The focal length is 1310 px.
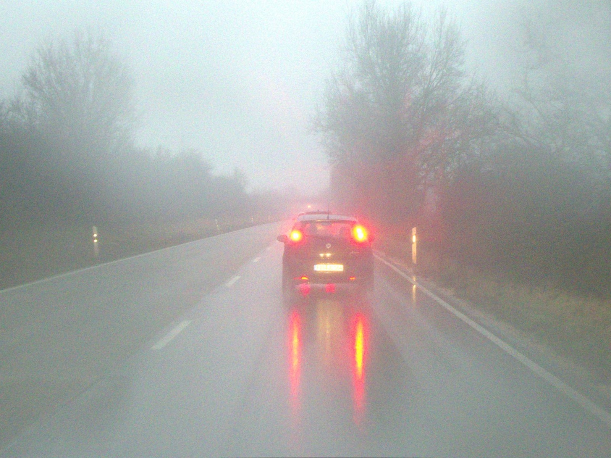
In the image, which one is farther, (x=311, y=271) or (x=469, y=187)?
(x=469, y=187)

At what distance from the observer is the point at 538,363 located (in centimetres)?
1283

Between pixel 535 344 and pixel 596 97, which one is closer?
pixel 535 344

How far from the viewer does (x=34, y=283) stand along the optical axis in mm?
25405

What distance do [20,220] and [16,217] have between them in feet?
2.42

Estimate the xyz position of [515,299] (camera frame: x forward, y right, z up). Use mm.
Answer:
(21313, 3424, -1147)

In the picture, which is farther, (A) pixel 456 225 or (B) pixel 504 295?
(A) pixel 456 225

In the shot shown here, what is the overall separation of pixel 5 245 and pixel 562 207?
15777 millimetres

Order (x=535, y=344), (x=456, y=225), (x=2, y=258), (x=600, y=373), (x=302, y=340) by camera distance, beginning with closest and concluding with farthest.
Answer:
(x=600, y=373) < (x=535, y=344) < (x=302, y=340) < (x=2, y=258) < (x=456, y=225)

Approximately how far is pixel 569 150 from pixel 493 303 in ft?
39.8

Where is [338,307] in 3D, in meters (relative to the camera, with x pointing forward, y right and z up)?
(22.75, 0.58, -1.36)

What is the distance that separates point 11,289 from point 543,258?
1448 cm

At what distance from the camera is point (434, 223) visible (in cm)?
3833

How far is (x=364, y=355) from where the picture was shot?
74.0ft

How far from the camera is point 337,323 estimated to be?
22.7m

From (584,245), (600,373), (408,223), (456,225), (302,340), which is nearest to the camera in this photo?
(600,373)

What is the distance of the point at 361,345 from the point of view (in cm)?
2257

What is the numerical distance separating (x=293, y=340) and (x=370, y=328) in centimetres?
134

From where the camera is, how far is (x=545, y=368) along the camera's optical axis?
41.8 ft

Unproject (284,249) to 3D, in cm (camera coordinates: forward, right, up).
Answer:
(2278, -36, -36)

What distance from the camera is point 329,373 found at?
22.8 m

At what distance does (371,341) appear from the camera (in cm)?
2246

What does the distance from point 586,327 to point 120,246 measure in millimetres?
23526
